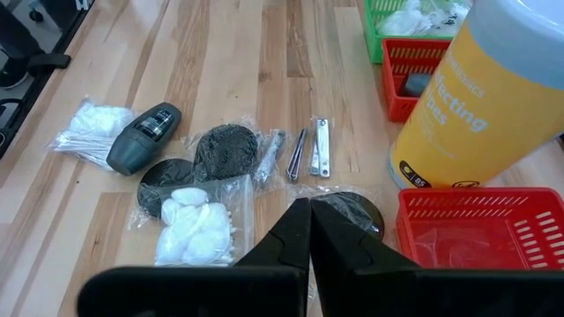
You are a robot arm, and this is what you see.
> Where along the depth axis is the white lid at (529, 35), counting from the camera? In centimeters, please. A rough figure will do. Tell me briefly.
About 16 cm from the camera.
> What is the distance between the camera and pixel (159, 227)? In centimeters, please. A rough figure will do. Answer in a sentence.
Its depth is about 31 cm.
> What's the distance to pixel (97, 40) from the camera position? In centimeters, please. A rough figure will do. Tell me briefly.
About 48 cm.
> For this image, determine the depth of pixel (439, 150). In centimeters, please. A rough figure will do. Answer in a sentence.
It's about 26 cm away.
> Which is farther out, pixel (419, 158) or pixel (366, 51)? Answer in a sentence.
Pixel (366, 51), it's more distant.
